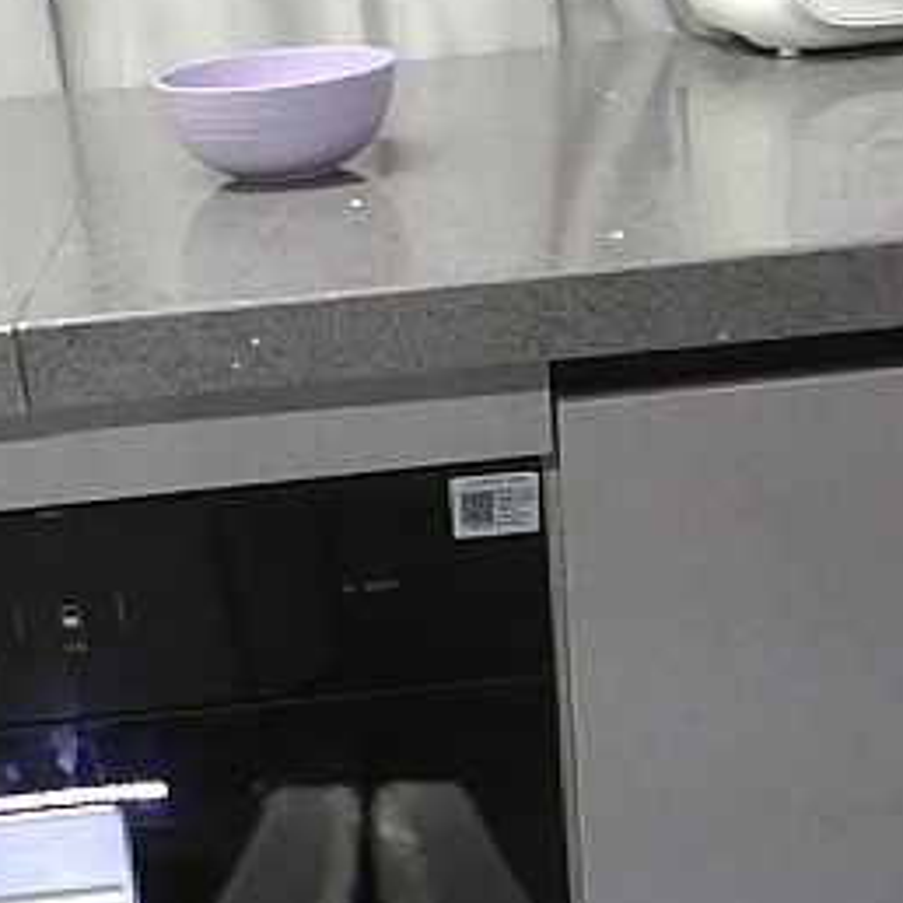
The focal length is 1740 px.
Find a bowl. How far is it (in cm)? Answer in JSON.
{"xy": [267, 117], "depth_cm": 90.0}
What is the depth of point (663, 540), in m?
0.797
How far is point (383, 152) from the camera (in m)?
1.001
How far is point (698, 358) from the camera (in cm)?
76.9
